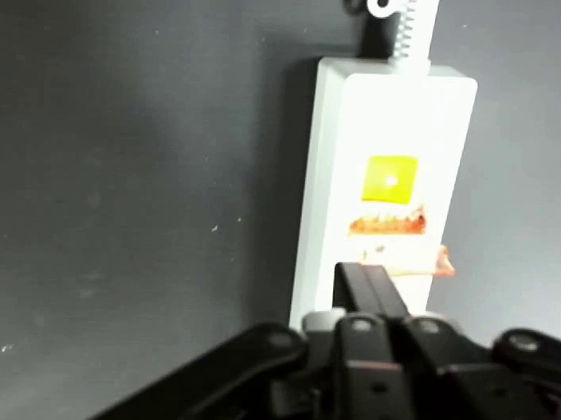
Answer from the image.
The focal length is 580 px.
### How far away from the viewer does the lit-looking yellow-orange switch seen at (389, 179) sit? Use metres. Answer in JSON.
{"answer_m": 0.22}

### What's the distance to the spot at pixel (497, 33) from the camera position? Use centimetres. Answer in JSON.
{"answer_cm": 25}

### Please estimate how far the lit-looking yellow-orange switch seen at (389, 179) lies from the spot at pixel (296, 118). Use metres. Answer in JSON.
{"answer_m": 0.05}

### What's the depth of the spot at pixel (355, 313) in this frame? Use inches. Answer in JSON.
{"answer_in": 5}

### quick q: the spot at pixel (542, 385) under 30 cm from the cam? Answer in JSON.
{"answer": true}

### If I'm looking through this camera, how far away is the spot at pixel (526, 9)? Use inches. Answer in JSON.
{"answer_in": 10}

